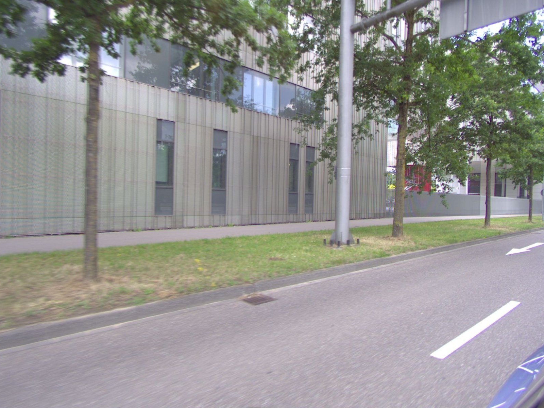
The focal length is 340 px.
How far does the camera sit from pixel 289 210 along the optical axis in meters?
18.1

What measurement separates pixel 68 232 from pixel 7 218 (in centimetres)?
170

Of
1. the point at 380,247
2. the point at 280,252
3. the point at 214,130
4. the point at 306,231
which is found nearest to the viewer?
the point at 280,252

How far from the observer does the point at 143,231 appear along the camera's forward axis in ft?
39.5

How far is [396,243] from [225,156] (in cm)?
822

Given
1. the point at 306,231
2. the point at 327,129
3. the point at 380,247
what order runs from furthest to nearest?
the point at 306,231
the point at 327,129
the point at 380,247

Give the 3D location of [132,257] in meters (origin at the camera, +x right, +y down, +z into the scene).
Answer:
(-3.17, 1.16, 7.56)

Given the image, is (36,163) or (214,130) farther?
(214,130)

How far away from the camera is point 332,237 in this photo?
10024 mm

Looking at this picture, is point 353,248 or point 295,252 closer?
point 295,252

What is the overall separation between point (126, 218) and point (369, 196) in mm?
16246

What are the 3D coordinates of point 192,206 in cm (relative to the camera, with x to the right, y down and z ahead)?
(-336, 9, 1407)

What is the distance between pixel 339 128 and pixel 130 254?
6.58 meters

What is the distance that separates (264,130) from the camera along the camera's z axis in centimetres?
1669

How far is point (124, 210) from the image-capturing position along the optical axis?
12.2 m

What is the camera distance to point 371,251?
8935 mm

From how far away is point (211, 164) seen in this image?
16731 millimetres

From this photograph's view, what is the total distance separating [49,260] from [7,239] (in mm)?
3707

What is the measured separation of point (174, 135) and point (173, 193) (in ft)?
7.41

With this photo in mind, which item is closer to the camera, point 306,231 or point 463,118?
point 306,231

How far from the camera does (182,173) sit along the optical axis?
45.1 feet

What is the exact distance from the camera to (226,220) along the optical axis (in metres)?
15.3

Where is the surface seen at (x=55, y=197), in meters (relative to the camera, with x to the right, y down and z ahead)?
(-7.03, -0.20, 10.67)
